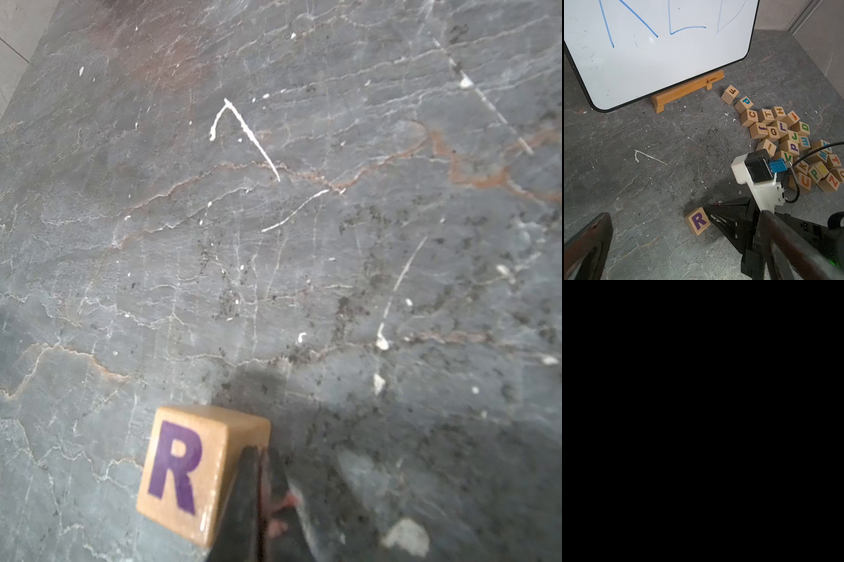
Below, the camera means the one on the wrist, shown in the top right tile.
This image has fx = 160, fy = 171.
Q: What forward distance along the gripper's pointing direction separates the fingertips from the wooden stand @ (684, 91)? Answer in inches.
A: Roughly 11.0 inches ahead of the tips.
